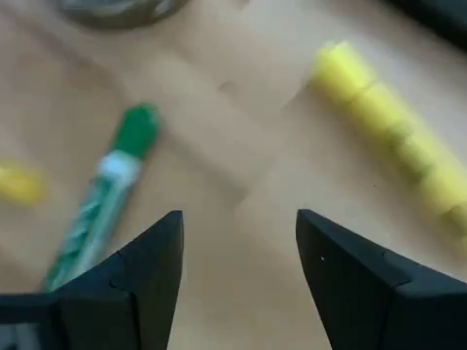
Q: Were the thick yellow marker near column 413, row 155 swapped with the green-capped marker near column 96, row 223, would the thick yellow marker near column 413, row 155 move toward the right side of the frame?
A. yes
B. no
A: B.
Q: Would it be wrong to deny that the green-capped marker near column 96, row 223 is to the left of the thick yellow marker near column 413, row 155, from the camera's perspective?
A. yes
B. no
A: A.
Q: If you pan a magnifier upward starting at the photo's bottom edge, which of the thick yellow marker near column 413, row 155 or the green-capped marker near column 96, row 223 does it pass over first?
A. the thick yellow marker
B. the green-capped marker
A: B.
